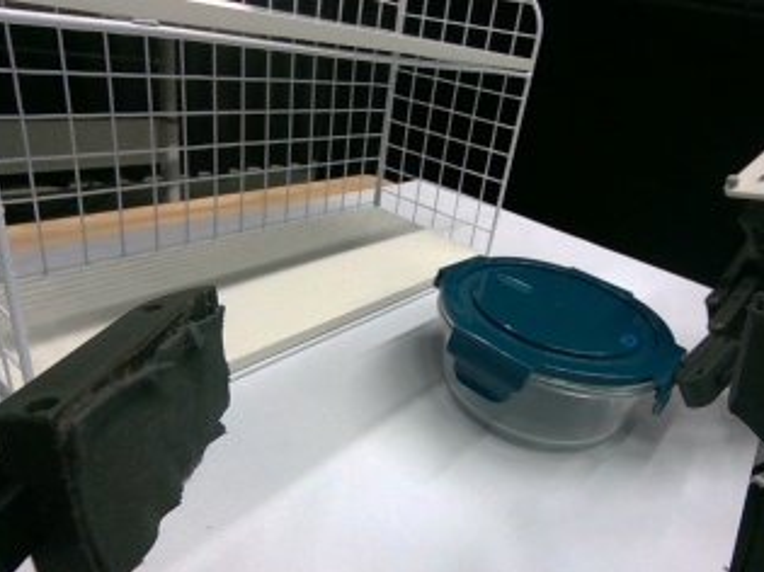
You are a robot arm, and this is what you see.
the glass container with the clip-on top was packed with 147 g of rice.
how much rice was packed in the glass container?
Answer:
it was packed with 147 g of rice.
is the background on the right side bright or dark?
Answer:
very dark
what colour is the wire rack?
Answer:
white
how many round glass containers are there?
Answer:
there is one round glass container.
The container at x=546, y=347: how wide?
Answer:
Approx. 132 mm
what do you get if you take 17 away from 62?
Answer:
62 minus 17 is 45.
